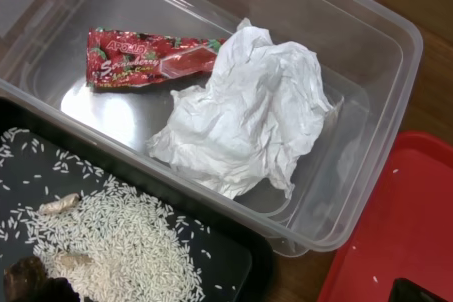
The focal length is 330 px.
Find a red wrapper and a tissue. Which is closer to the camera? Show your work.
Red wrapper: pixel (134, 59), depth: about 30.1 cm
Tissue: pixel (245, 124), depth: about 26.8 cm
Depths: 26.8 < 30.1
Closer: tissue
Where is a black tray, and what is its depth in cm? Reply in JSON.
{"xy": [238, 269], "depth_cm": 28.6}
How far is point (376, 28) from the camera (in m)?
0.252
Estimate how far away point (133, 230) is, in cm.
28.0
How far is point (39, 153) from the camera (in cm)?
28.3
